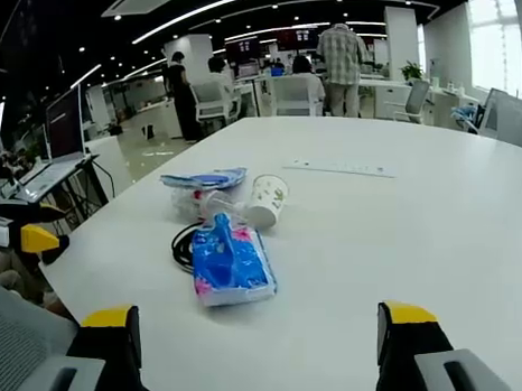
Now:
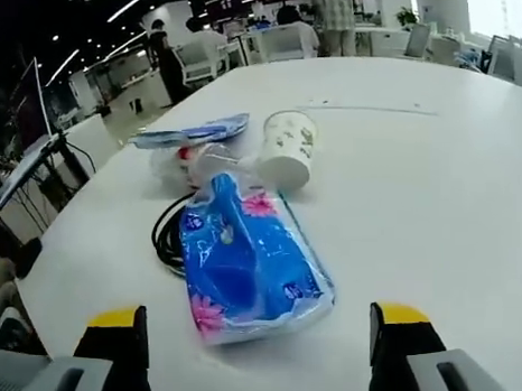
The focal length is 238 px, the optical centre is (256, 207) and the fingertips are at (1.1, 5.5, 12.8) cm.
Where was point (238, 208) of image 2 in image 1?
[228, 234]
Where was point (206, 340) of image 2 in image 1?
[202, 301]
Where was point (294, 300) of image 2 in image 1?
[252, 286]
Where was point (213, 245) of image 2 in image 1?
[211, 253]
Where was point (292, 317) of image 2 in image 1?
[249, 294]
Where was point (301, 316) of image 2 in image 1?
[255, 295]
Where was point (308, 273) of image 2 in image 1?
[263, 274]
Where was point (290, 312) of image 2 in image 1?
[248, 290]
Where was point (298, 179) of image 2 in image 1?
[269, 222]
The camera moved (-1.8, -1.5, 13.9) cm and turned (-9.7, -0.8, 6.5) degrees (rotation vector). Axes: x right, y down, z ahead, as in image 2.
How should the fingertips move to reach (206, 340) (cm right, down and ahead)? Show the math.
Match in image 1: (202, 301)
Lens distortion: large, but it has little effect on this depth
Corrected for the turn = (202, 301) rotated by (9.7, 0.8, -6.5) degrees = (216, 262)
Parallax in y = 262 - 340 = -78 px
Pixels from centre = 262 - 207 = 55 px
Depth = (focal length · move down - pixels from centre · move ahead) / parallax = (238 · (-1.5) - 55 · 13.9) / (-78) = (-357 - 764.5) / (-78) = -1121.5 / (-78) = 14.4 cm
Right of the camera ≈ -3.5 cm
Down from the camera ≈ 9.2 cm
From the fingertips = (right, down, depth) - fingertips = (-3.5, 9.2, 14.4) - (1.1, 5.5, 12.8) = (-4.6, 3.7, 1.6) cm
Between the fingers? no
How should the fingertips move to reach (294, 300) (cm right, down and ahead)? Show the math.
Match in image 1: (252, 286)
Lens distortion: small
Corrected for the turn = (252, 286) rotated by (9.7, 0.8, -6.5) degrees = (262, 243)
Parallax in y = 243 - 300 = -57 px
Pixels from centre = 243 - 207 = 36 px
Depth = (focal length · move down - pixels from centre · move ahead) / parallax = (238 · (-1.5) - 36 · 13.9) / (-57) = (-357 - 500.4) / (-57) = -857.4 / (-57) = 15.0 cm
Right of the camera ≈ 2.5 cm
Down from the camera ≈ 6.2 cm
From the fingertips = (right, down, depth) - fingertips = (2.5, 6.2, 15.0) - (1.1, 5.5, 12.8) = (1.4, 0.7, 2.2) cm
Between the fingers? no
